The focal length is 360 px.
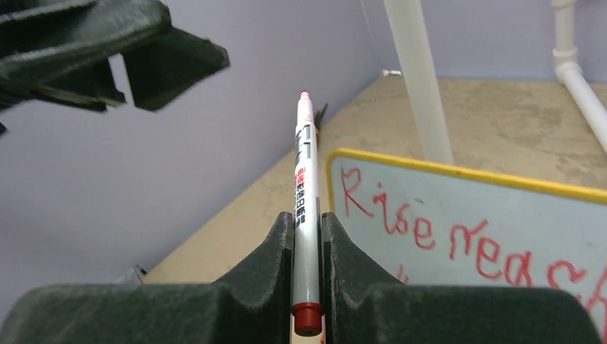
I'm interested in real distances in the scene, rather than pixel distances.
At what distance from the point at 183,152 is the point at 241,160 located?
12.3cm

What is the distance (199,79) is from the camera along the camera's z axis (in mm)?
233

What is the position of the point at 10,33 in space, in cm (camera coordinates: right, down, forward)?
(-13.9, -6.6, 17.5)

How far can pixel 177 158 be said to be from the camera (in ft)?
2.21

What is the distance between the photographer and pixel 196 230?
72.4 cm

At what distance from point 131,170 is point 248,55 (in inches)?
12.13

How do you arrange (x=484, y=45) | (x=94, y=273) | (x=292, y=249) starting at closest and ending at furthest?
1. (x=292, y=249)
2. (x=94, y=273)
3. (x=484, y=45)

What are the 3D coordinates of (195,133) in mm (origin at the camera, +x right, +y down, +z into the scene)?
(-203, -73, 683)

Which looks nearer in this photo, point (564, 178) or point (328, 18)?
point (564, 178)

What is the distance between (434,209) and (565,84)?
19.06 inches

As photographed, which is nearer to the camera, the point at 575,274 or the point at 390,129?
the point at 575,274

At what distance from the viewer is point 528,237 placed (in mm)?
201

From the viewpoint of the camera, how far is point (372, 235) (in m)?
0.30

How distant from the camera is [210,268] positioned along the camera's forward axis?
0.59 metres

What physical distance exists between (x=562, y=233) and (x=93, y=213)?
25.68 inches

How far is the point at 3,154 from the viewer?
52.7cm

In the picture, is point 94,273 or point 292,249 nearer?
point 292,249

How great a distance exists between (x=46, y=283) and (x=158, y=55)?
21.78 inches

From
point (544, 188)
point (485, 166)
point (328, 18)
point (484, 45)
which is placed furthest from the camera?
point (328, 18)

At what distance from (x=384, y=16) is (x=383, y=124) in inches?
11.40

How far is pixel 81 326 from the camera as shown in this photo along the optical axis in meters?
0.03

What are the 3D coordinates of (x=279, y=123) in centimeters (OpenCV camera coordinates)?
(-5.3, -10.6, 78.7)

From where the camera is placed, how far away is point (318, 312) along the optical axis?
0.344 ft
